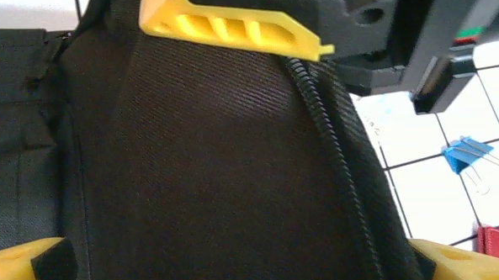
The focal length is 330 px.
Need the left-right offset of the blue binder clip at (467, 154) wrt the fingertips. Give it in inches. 11.1 in right
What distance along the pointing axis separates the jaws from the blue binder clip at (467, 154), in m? 0.273 m
